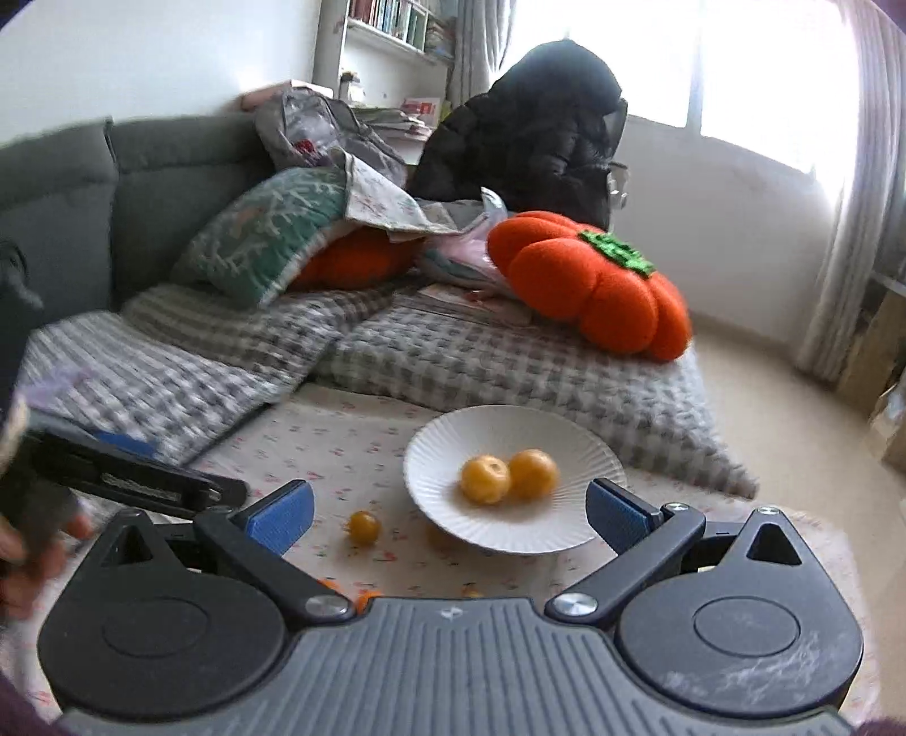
Compare the depth of the white ribbed plate and the green patterned pillow. Which is farther? Answer in a sentence.
Answer:
It would be the green patterned pillow.
Could you tell me the width of the big yellow fruit at (482, 476) in inches? Tell me briefly.
Answer:
Around 1.8 inches across.
Need depth of the big yellow fruit at (482, 476) from the camera. Report lengths in inches. Tell me briefly.
Answer:
About 14.8 inches from the camera.
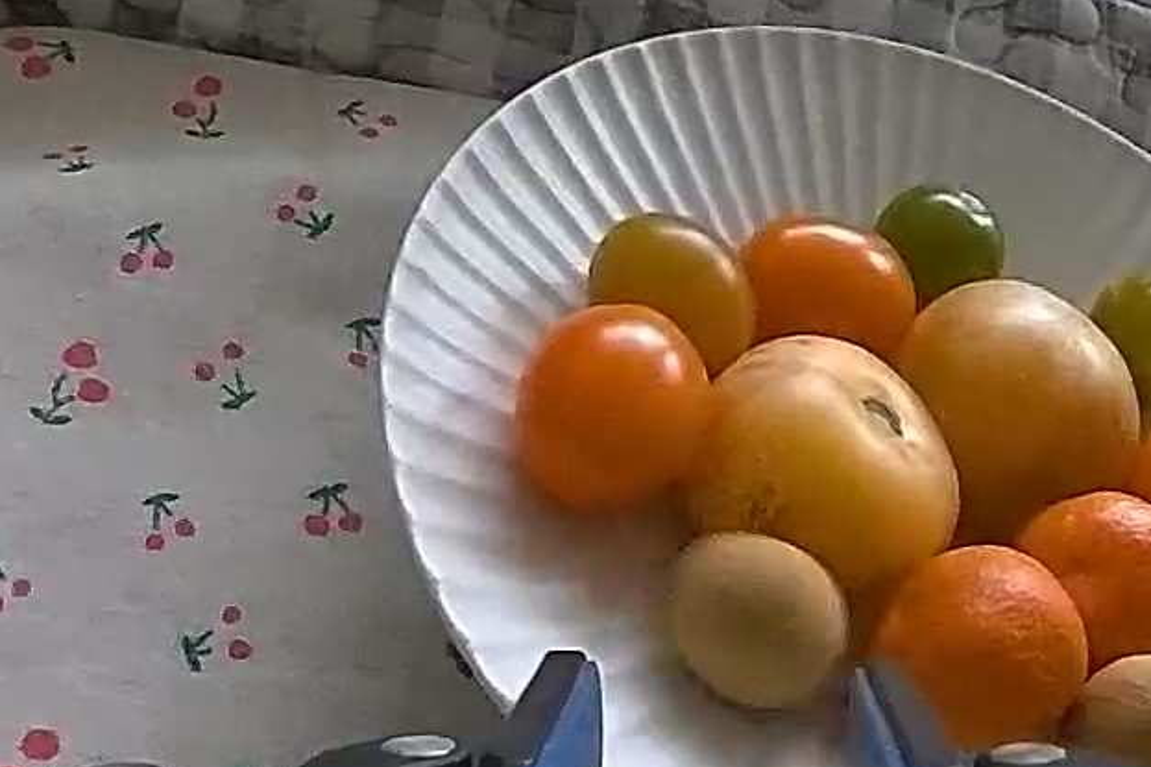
Compare the depth of the small tan fruit at (762, 623) and the white ribbed plate. Which is farther? Answer in a sentence.
Answer:
It would be the white ribbed plate.
Could you tell me the width of the small tan fruit at (762, 623) in inches? Tell me briefly.
Answer:
Around 1.1 inches across.
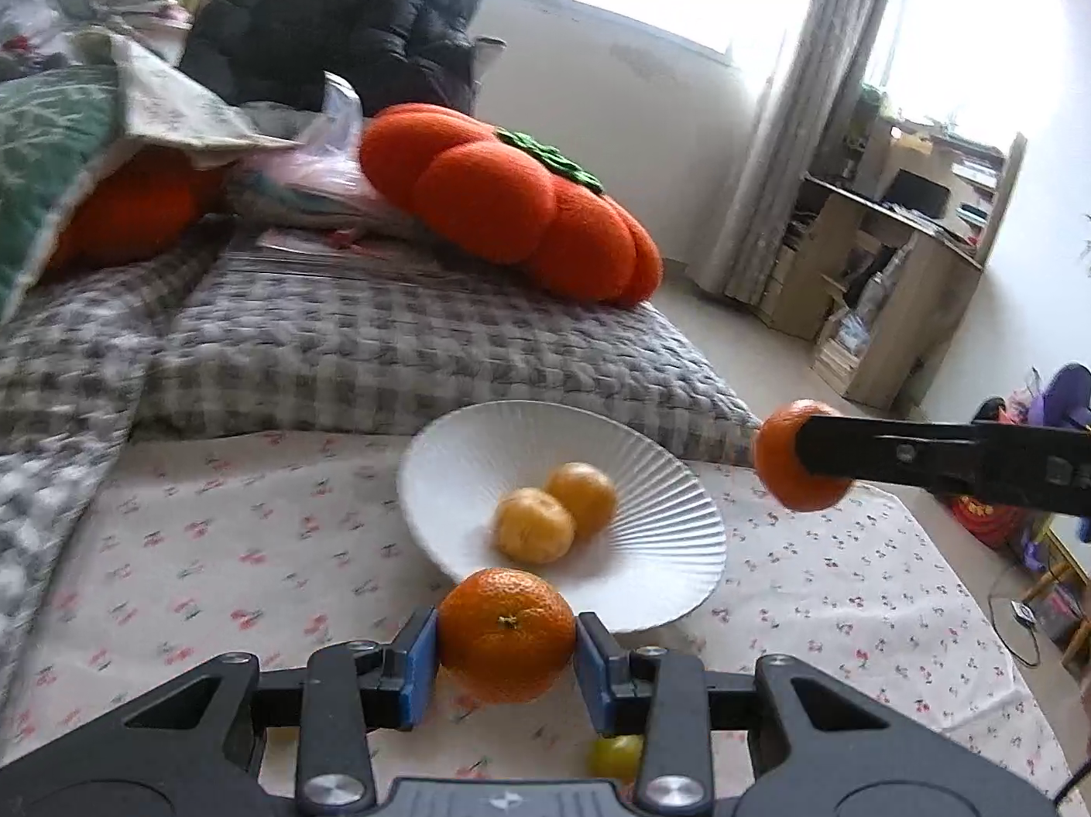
Compare the depth of the tangerine at (503, 625) and the white ribbed plate. Which is farther? Answer in a sentence.
Answer:
It would be the white ribbed plate.
Could you tell me the width of the tangerine at (503, 625) in inches? Tell me briefly.
Answer:
Around 1.3 inches across.
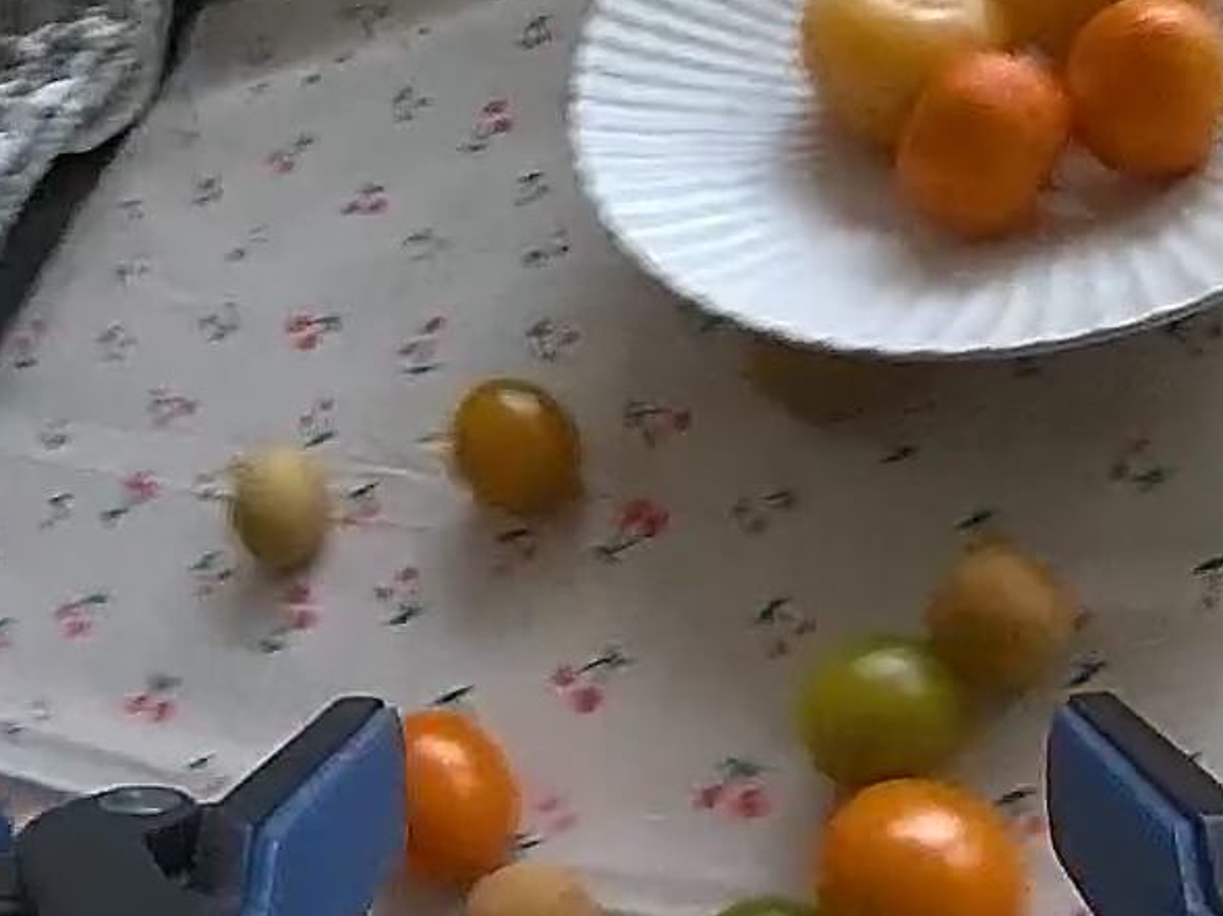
Could you tell me the width of the round orange fruit at (985, 133) in inches? Tell me briefly.
Answer:
Around 1.2 inches across.
